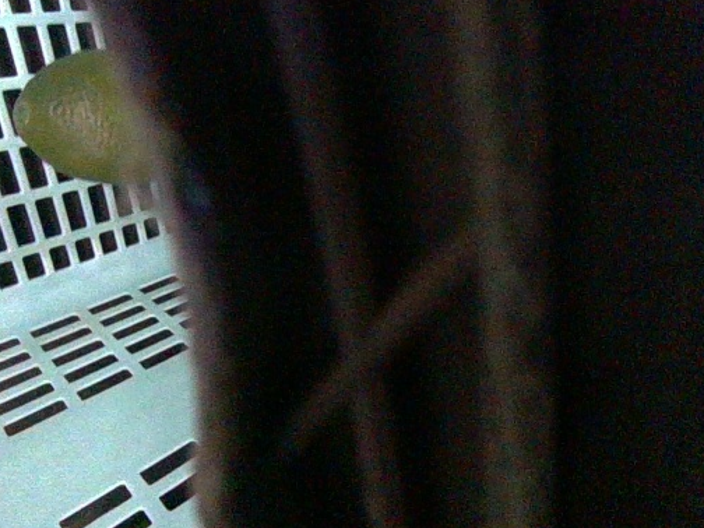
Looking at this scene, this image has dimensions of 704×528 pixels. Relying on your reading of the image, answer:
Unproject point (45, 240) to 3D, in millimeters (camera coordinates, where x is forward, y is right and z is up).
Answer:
(286, -159, 12)

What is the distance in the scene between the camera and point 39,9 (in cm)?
26.0

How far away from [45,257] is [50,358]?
56mm

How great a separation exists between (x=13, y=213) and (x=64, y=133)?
0.193 ft

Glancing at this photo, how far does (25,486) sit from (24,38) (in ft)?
0.655

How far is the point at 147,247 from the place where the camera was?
32.4 cm

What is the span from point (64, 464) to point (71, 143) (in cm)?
13.6

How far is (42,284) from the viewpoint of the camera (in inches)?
11.36

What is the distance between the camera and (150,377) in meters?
0.251

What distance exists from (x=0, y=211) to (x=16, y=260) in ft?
0.084

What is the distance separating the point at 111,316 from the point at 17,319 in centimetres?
4.5

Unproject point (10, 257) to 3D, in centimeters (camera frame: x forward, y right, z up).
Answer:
(27.6, -17.1, 0.3)

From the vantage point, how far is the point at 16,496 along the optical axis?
0.196 metres

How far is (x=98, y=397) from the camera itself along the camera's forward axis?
0.239 metres

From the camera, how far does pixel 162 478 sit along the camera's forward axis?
0.205 m

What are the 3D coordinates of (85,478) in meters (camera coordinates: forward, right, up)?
(0.204, -0.098, -0.079)

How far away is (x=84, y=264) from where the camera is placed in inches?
11.85

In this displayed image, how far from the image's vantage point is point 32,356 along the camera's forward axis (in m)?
0.267
